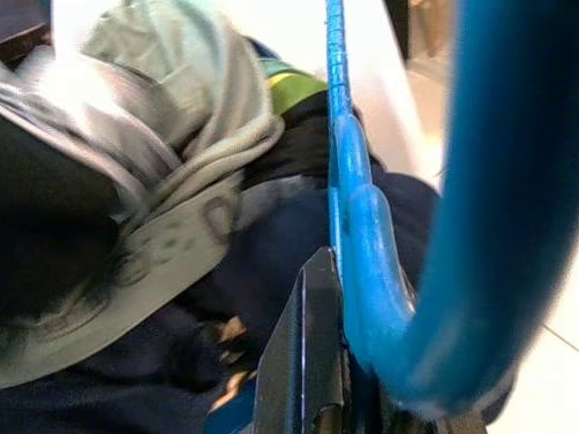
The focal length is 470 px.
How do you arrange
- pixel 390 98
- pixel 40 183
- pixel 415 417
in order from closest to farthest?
pixel 415 417 → pixel 40 183 → pixel 390 98

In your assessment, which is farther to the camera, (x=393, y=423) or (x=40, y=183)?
(x=40, y=183)

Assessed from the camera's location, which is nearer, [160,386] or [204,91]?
[160,386]

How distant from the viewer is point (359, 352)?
0.070 m

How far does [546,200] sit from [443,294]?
0.014 metres

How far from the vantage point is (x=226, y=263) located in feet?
0.690

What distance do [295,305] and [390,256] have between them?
0.022 metres

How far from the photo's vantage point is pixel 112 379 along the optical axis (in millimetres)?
167

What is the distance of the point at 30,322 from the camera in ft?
0.535

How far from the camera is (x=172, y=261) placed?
19.9 cm

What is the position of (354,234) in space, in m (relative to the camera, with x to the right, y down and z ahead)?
(0.010, 0.003, 0.071)

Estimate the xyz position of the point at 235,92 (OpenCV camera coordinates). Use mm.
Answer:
(-28, -66, 248)

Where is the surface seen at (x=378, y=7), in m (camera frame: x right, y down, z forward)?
(0.070, -0.165, 0.360)

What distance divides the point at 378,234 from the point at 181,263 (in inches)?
5.72

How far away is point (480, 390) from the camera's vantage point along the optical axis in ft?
0.175

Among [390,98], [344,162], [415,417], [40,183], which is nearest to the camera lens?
[415,417]

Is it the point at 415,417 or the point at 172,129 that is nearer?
the point at 415,417

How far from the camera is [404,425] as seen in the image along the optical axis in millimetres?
64

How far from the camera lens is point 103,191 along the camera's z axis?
175 mm

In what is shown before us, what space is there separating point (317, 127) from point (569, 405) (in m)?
0.811

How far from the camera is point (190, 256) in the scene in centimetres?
20.4
